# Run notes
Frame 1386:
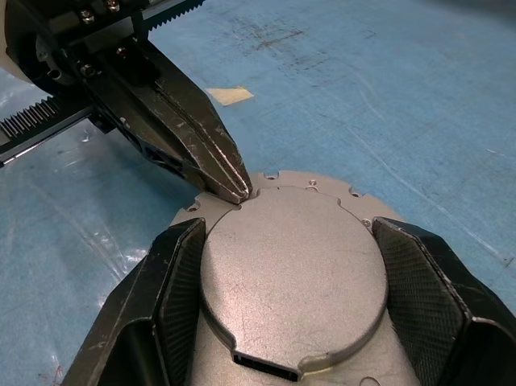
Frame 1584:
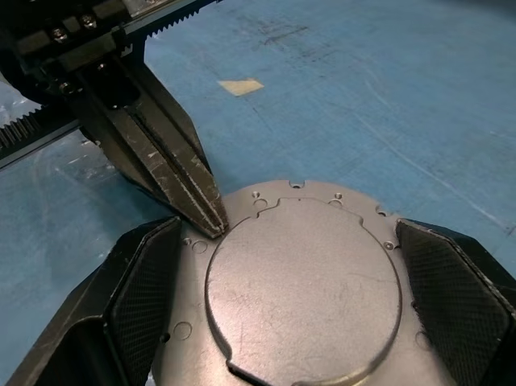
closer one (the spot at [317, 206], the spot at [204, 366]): the spot at [204, 366]
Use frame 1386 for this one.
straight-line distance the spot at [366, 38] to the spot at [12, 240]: 12.0 in
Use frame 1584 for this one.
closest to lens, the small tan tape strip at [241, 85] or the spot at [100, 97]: the spot at [100, 97]
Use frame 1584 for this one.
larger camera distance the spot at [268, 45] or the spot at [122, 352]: the spot at [268, 45]
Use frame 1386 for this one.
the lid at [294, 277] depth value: 3.4 in
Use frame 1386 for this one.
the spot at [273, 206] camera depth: 4.1 in
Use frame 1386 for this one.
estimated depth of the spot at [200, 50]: 11.0 in
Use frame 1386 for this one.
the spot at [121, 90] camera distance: 4.5 in
